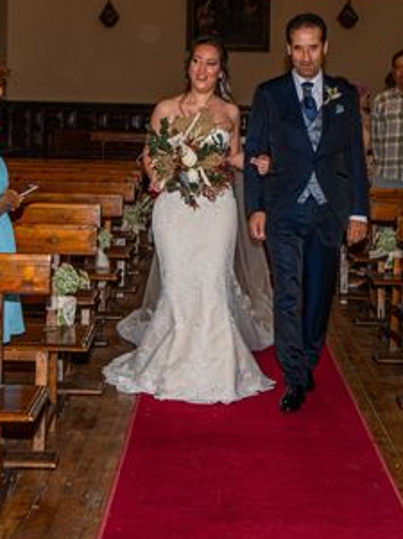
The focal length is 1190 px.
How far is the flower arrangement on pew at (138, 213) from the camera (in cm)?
985.2
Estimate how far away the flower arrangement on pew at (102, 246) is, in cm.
808.6
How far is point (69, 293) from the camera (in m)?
5.871
